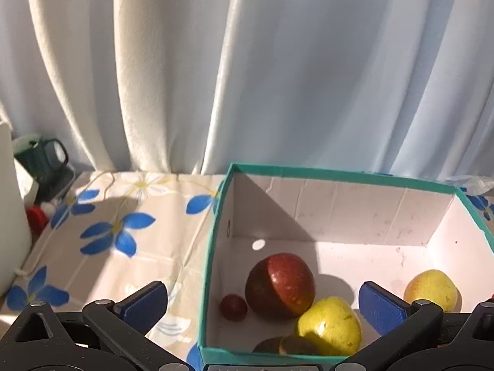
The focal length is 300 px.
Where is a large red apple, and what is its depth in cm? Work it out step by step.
Position in the image: (280, 285)
Edge pixels: (245, 290), (314, 282)
Apparent size = √((314 − 245)² + (290 − 282)²) = 69 px
Physical size ≈ 6.3 cm
Distance = focal length × physical size / apparent size = 300 × 6.3 / 69 = 27.4 cm
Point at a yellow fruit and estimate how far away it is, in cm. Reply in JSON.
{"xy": [431, 285], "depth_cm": 26.5}
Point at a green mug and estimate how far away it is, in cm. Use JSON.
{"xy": [44, 159], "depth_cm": 40.2}
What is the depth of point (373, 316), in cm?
11.4
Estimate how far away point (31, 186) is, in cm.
34.8
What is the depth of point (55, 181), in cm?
43.4
